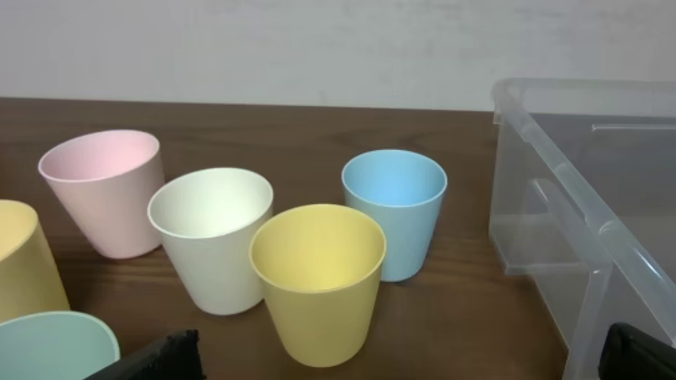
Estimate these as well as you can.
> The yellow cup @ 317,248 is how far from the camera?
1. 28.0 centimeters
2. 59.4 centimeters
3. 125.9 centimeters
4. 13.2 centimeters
1
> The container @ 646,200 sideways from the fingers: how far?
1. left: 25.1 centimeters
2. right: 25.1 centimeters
2
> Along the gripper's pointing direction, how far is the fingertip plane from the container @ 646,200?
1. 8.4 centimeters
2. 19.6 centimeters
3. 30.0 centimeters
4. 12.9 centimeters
3
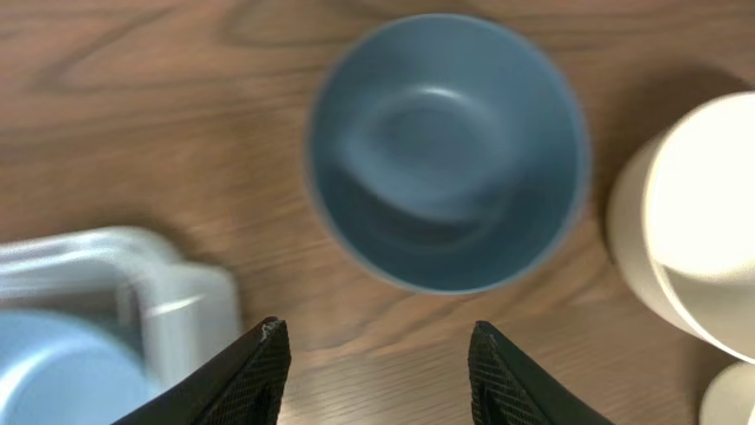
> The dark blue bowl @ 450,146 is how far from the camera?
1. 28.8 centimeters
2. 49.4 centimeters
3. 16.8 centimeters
1
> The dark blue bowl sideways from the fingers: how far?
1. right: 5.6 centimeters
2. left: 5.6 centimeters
1
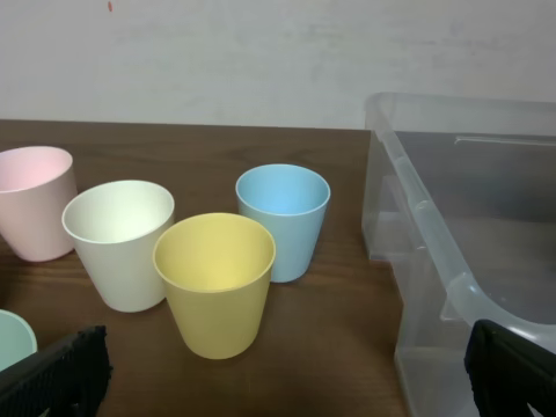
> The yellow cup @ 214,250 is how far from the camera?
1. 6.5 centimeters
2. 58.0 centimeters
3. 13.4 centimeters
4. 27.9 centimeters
4
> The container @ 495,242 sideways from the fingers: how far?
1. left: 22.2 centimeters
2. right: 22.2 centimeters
2
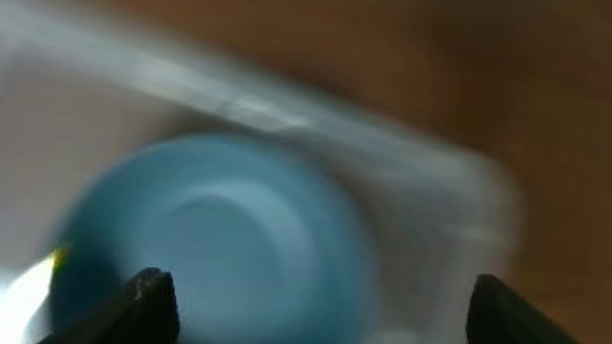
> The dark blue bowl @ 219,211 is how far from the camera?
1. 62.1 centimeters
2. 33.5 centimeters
2
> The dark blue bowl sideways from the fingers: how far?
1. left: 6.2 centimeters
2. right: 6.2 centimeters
1
